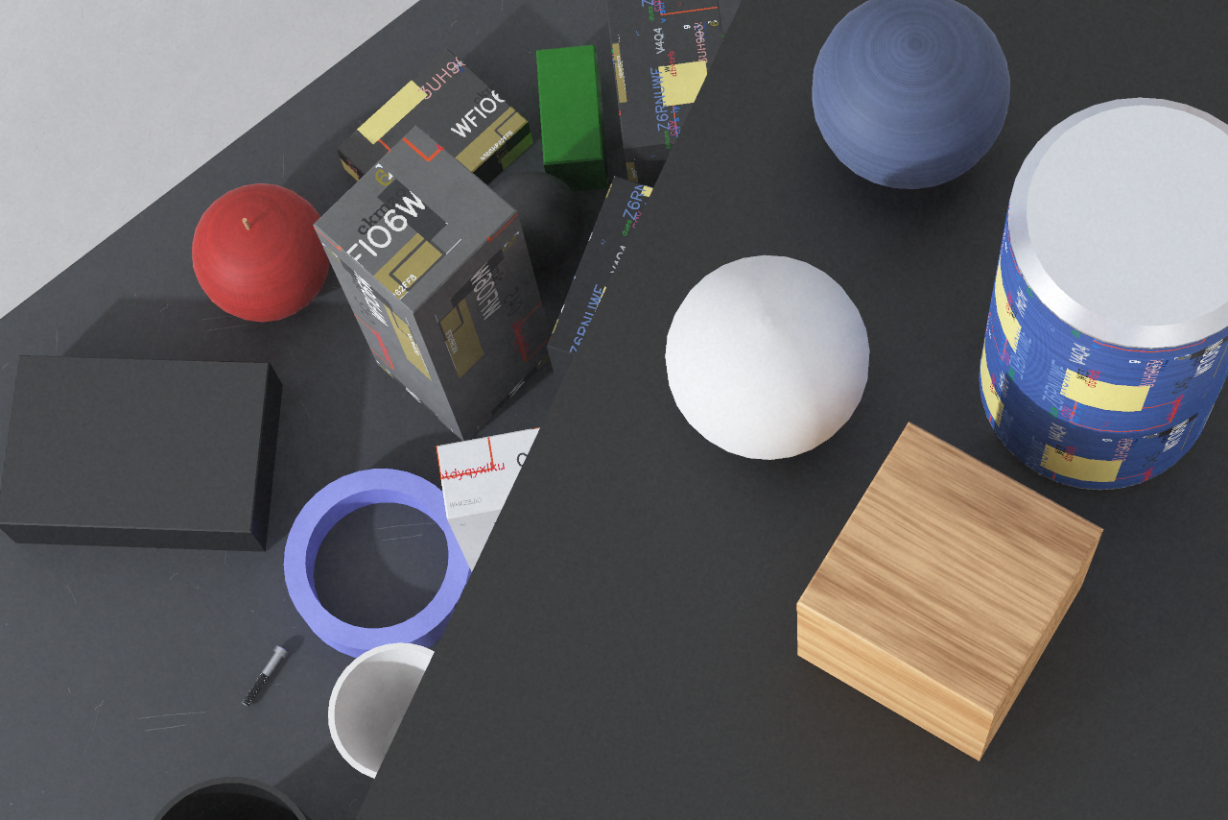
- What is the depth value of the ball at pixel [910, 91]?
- 0.71 m
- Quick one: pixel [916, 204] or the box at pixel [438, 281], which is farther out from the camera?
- the box at pixel [438, 281]
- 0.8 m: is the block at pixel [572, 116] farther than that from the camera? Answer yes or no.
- yes
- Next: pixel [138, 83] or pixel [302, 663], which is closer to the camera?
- pixel [302, 663]
